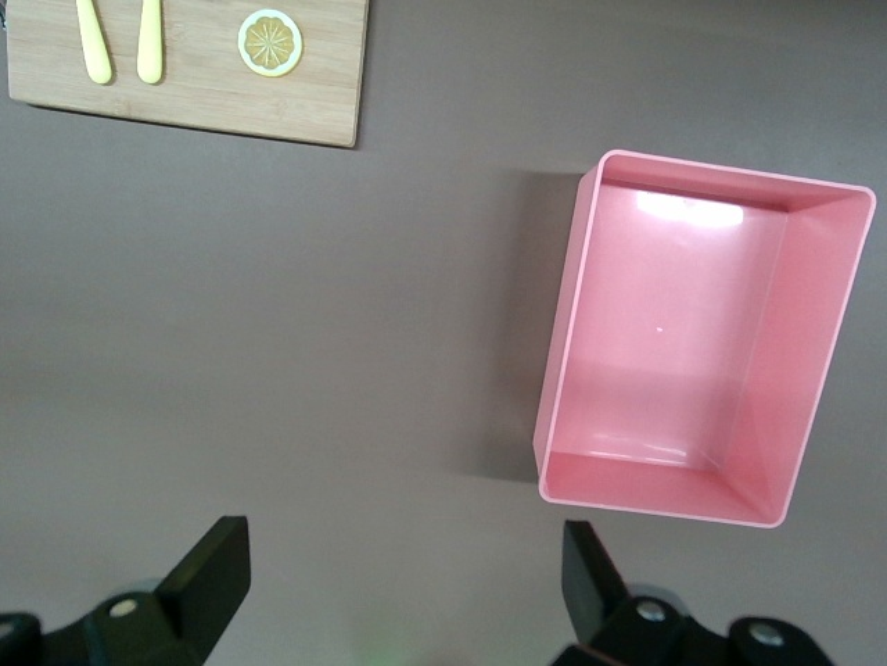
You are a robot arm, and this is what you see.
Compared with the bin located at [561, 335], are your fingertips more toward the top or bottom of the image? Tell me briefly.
The fingertips are closer to the bottom edge than the bin located at [561, 335].

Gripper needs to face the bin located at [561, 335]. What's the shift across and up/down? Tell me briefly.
The offset is 12.2 cm to the right and 2.0 cm up.

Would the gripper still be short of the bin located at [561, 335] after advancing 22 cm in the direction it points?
yes

